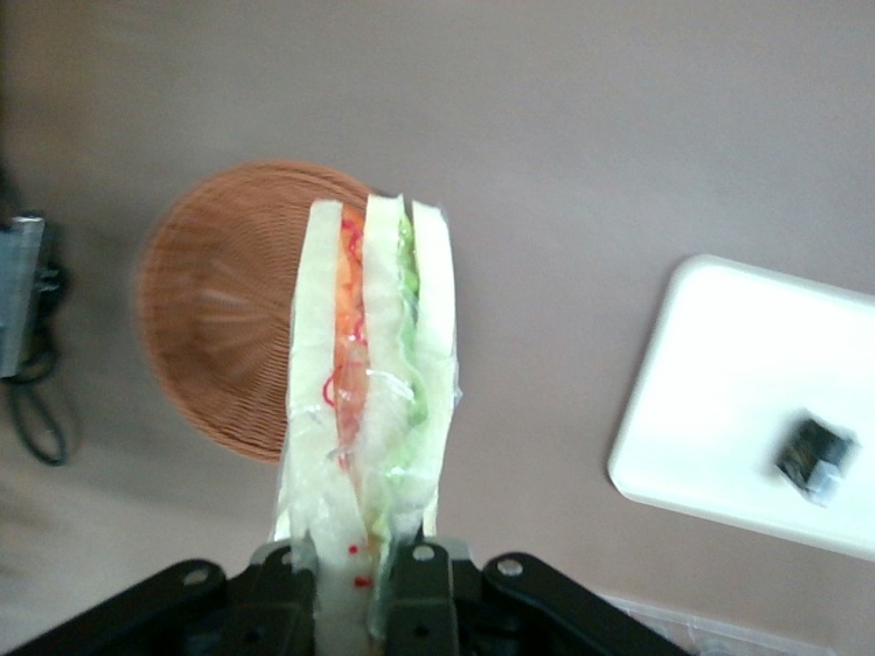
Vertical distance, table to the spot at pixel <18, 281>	7.8 cm
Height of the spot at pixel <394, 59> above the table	0.0 cm
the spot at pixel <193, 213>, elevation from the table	4.9 cm
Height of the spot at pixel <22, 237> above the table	7.1 cm
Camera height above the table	54.1 cm
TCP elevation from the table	39.4 cm
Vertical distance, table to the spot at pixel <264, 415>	2.0 cm
